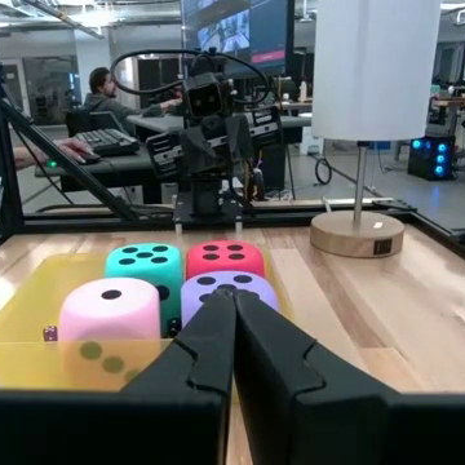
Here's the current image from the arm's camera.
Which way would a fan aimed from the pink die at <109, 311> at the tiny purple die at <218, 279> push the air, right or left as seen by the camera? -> right
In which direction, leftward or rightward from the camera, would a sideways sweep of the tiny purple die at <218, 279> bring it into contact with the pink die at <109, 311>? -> leftward
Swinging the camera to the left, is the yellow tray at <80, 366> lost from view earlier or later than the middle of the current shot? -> later
